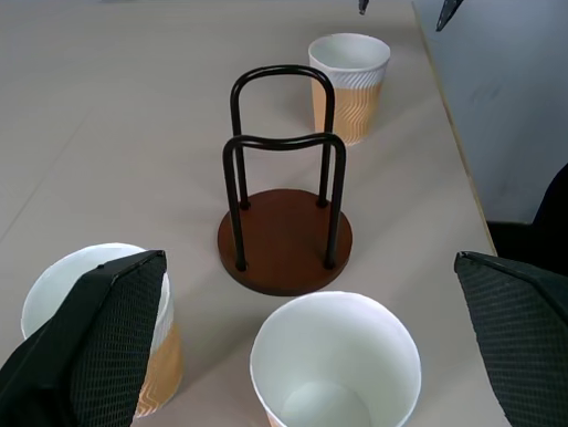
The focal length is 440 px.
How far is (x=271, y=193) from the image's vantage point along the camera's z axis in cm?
37.6

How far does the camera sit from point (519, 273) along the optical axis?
8.2 cm

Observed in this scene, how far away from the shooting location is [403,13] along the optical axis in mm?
644

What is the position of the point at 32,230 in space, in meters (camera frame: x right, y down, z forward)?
(-0.213, 0.014, 0.358)

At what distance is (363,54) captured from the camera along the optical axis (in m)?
0.42

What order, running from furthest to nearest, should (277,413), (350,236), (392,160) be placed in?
(392,160) > (350,236) > (277,413)

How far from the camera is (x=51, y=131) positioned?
459 mm

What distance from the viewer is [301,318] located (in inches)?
8.63

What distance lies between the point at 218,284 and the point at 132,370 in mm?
242

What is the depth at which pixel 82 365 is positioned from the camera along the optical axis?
60 mm

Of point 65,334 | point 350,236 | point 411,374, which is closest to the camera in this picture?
point 65,334

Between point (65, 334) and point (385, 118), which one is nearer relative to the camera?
point (65, 334)

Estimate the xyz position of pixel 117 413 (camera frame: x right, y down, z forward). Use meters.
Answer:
(-0.028, 0.034, 0.071)

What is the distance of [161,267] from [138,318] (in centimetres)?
1.9

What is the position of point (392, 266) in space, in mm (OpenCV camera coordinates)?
(81, 40, 329)

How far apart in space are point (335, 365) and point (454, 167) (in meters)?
0.24

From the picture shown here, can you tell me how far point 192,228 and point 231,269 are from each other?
0.198 feet

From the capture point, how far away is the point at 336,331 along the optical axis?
0.23 m

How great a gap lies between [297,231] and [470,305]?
0.807 feet

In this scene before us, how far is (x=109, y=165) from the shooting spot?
0.42 meters

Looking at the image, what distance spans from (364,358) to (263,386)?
0.06 metres

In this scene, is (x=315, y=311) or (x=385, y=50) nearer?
(x=315, y=311)

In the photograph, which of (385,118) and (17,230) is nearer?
(17,230)
